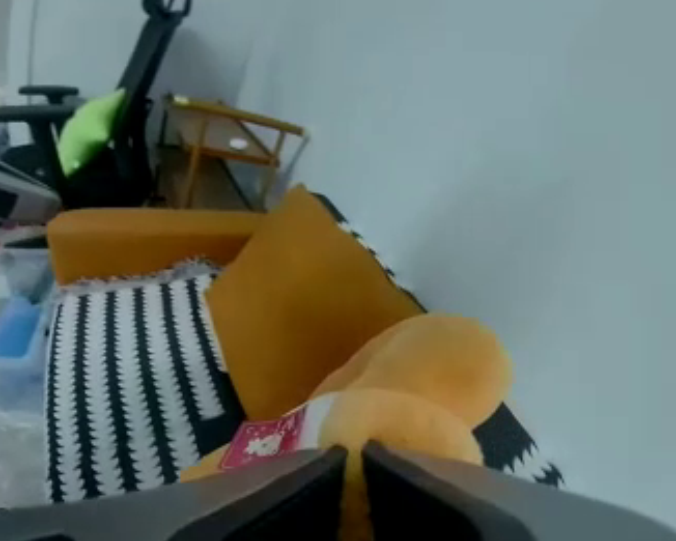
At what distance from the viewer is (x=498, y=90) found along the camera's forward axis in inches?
16.80

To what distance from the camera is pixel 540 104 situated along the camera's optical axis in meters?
0.374

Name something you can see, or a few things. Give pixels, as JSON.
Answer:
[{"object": "flower pillow", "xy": [415, 372]}]

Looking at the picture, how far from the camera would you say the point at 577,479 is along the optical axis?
312 millimetres

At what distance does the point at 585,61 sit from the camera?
31.1cm

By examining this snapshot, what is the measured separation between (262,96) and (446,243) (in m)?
1.030

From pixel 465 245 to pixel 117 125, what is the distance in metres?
1.070

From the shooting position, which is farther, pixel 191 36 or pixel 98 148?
pixel 191 36

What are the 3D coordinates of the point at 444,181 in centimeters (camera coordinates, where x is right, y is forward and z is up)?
(18.5, 52.4, 15.8)

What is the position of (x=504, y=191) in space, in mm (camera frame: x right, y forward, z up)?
(249, 431, 122)

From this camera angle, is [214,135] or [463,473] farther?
[214,135]

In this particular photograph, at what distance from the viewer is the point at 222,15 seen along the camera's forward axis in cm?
108.1

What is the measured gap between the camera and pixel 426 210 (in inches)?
22.04

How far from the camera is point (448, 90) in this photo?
1.658ft

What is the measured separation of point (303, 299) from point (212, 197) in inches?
28.91

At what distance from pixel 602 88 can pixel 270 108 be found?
1.062m

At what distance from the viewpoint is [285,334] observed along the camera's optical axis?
1.693 ft

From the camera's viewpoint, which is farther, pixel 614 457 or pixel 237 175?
pixel 237 175
